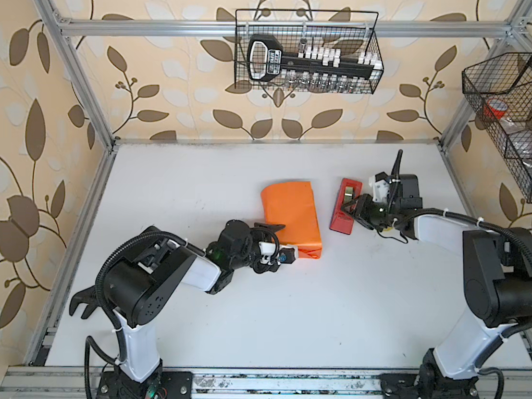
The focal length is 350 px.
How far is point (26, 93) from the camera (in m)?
0.842
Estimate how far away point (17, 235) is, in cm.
81.8
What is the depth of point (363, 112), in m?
1.165
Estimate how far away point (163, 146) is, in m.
1.215
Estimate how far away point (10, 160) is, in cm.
77.7
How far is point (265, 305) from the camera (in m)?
0.881
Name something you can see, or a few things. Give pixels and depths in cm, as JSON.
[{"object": "aluminium front rail", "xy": [19, 392], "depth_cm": 76.8}, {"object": "black socket tool set", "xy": [267, 61], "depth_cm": 85.8}, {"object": "red capped item in basket", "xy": [494, 106], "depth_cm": 89.3}]
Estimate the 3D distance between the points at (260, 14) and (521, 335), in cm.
101.4
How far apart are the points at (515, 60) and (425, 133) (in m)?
0.353
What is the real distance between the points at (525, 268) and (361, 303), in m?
0.456
